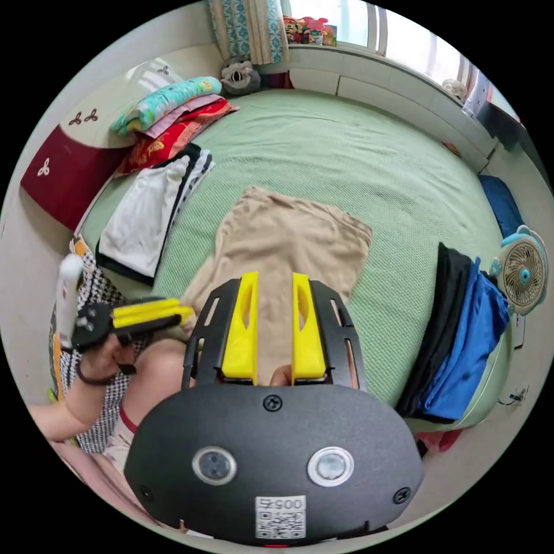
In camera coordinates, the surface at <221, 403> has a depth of 1.7 in.
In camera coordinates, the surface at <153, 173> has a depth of 12.5 in.
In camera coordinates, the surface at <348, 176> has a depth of 13.1 in.
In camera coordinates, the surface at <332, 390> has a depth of 1.9 in.
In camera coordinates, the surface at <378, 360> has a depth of 8.8 in.
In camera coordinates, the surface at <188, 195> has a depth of 13.4 in.
